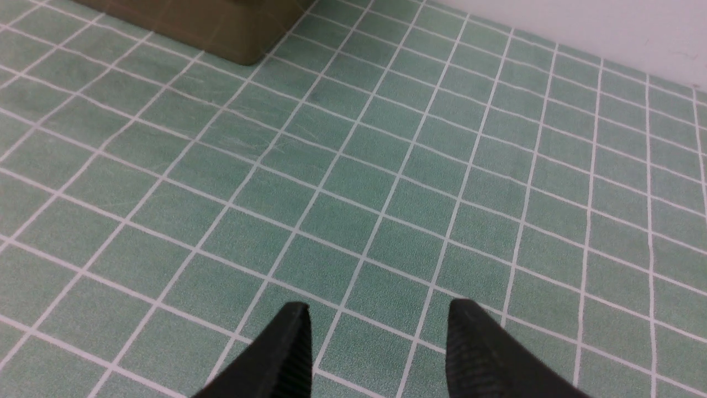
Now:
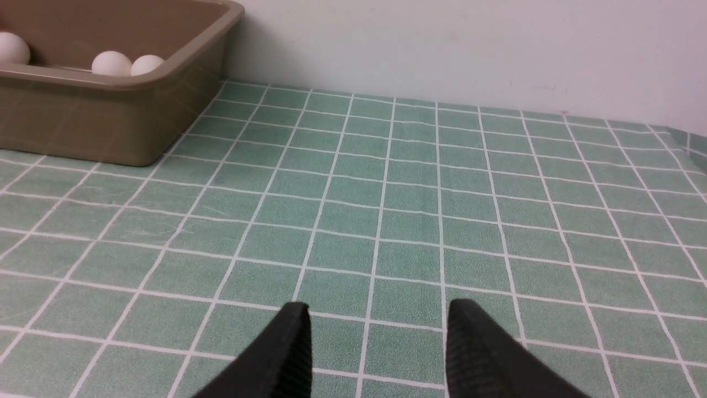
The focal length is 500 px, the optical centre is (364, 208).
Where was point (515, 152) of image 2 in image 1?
[628, 126]
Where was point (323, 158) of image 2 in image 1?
[422, 91]
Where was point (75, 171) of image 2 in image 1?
[179, 56]
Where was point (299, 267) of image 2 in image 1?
[377, 214]
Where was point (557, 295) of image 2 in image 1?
[625, 303]
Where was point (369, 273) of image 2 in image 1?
[443, 235]
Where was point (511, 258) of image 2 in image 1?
[590, 252]
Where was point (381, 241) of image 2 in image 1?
[462, 202]
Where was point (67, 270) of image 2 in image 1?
[166, 167]
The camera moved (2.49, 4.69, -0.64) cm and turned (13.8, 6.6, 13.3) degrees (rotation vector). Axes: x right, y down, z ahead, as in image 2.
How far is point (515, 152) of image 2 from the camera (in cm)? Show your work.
Match in image 1: (628, 126)
Lens distortion: small
Corrected for the turn = (628, 126) rotated by (-13.8, -6.6, -13.3) degrees = (543, 199)
Shift in y = 199 - 152 = 47 px
Pixels from centre = 199 - 208 = -9 px
Depth = (focal length * move down - pixels from centre * move ahead) / shift = (500 * 4.69 - (-9) * (-0.64)) / 47 = (2345 - 5.76) / 47 = 2339.24 / 47 = 49.8 cm
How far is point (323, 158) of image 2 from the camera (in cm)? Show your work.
Match in image 1: (422, 91)
Lens distortion: small
Corrected for the turn = (422, 91) rotated by (-13.8, -6.6, -13.3) degrees = (350, 210)
Shift in y = 210 - 158 = 52 px
Pixels from centre = 210 - 208 = 2 px
Depth = (focal length * move down - pixels from centre * move ahead) / shift = (500 * 4.69 - 2 * (-0.64)) / 52 = (2345 - (-1.28)) / 52 = 2346.28 / 52 = 45.1 cm
